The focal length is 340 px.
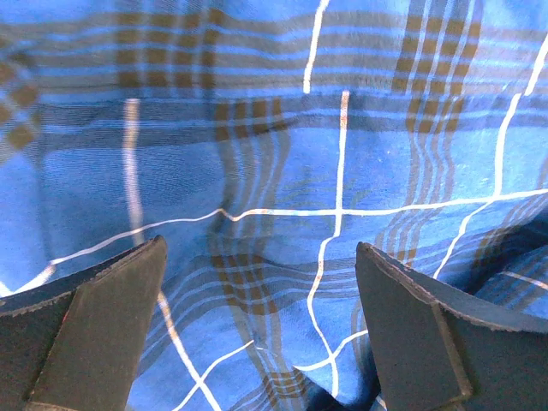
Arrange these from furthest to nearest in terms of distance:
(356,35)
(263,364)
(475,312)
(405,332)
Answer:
(263,364), (356,35), (405,332), (475,312)

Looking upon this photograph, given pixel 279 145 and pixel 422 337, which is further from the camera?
pixel 279 145

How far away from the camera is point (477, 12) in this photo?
0.528 feet

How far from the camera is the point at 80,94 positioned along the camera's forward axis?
0.381 feet

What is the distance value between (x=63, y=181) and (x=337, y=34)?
126 millimetres

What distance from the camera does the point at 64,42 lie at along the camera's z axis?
0.107 m

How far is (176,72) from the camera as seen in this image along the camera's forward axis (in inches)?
5.03

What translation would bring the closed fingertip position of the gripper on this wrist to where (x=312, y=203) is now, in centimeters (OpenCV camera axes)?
(2.6, -2.0, 2.4)

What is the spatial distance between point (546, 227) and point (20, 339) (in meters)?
0.338

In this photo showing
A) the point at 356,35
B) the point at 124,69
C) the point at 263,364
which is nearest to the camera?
the point at 124,69

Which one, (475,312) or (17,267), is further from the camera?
(17,267)

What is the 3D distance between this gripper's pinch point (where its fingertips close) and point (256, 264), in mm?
47

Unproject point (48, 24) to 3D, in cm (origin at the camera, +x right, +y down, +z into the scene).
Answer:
(-6.9, -5.6, 10.2)

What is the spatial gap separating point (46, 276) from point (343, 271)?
15.5 cm

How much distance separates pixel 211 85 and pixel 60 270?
9.4cm

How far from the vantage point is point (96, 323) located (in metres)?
0.092

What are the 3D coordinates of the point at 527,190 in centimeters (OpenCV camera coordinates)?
(17.3, -1.2, 22.6)

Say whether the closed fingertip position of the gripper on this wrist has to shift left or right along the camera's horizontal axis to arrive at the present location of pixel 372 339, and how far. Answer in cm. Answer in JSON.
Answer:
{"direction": "right", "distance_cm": 4.3}

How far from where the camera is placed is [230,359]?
0.735 feet

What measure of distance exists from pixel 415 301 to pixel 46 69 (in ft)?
0.439

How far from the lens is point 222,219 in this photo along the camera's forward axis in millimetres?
163

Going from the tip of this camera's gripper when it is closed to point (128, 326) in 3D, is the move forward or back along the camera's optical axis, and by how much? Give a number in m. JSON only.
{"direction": "back", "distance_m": 0.037}

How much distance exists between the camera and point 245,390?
0.237 meters

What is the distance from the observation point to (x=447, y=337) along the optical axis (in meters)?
0.071

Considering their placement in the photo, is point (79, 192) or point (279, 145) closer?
point (79, 192)

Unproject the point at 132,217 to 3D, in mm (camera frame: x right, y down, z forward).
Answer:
(-58, 4, 137)

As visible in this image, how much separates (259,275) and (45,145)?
12.5 cm
